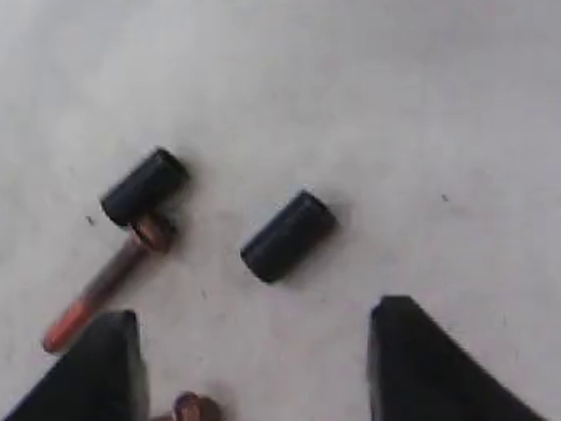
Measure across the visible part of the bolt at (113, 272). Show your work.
Actual span ≈ 6.1 cm
Endpoints: (43, 344), (166, 220)
Apparent span = sqrt((166 - 43)^2 + (344 - 220)^2) = 175 px
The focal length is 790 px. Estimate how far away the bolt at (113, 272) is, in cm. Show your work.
Depth = focal length * actual span / apparent span = 790 * 6.1 / 175 = 27.5 cm
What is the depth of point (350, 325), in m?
0.239
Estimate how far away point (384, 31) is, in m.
0.253
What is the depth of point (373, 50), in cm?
25.3
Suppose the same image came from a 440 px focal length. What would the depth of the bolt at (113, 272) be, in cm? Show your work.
Depth = focal length * actual span / apparent span = 440 * 6.1 / 175 = 15.3 cm
